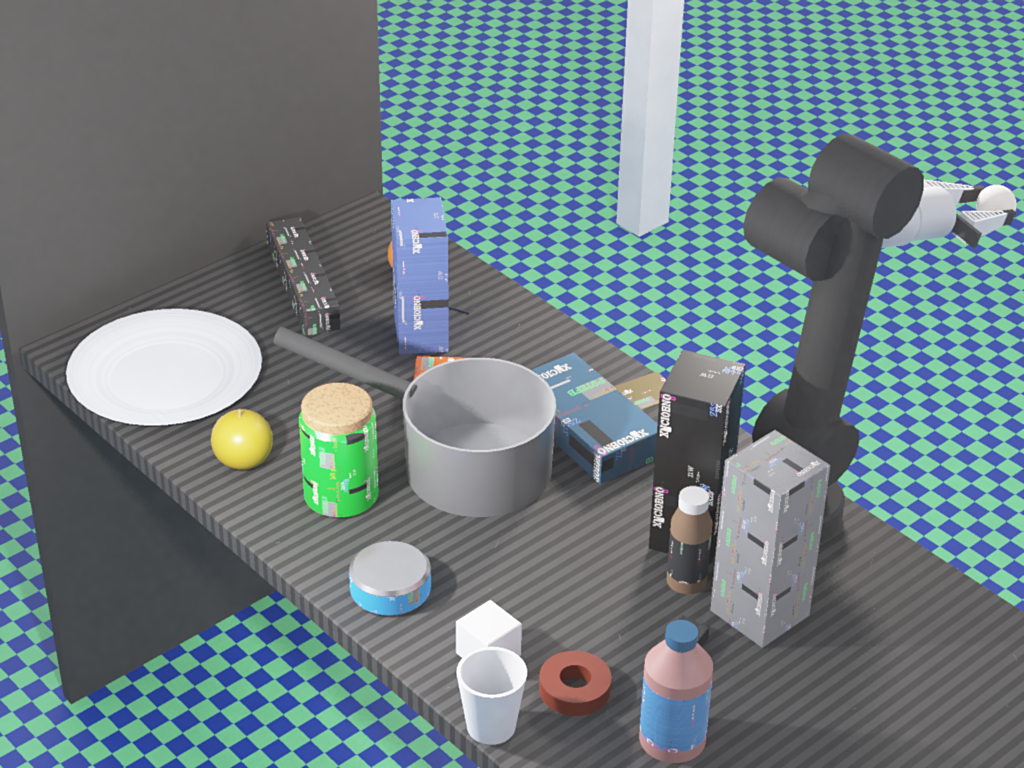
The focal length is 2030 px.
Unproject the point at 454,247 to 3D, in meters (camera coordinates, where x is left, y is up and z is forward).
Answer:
(0.076, 0.179, 2.671)

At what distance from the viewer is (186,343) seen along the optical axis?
2.49 metres

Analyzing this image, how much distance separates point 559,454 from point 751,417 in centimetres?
111.1

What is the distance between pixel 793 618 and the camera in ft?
6.91

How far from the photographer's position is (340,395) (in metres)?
2.20

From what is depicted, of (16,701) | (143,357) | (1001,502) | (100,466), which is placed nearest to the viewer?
(143,357)

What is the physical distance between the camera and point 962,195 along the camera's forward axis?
2.22 meters

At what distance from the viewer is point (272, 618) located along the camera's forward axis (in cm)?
299.5

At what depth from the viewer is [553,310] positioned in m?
2.56

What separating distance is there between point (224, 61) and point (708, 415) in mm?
815

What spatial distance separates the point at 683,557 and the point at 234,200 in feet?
2.74

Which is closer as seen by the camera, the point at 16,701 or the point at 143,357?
the point at 143,357

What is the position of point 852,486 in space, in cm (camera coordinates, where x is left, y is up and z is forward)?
(-54.5, -16.4, 325.1)

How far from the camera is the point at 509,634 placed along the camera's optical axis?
80.34 inches

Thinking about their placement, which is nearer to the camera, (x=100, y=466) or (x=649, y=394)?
(x=649, y=394)

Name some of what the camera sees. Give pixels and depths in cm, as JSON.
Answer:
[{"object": "can", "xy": [390, 578], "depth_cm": 211.3}, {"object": "cup", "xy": [491, 692], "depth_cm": 200.1}]

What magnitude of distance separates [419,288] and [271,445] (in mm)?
277

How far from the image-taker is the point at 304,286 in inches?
99.57
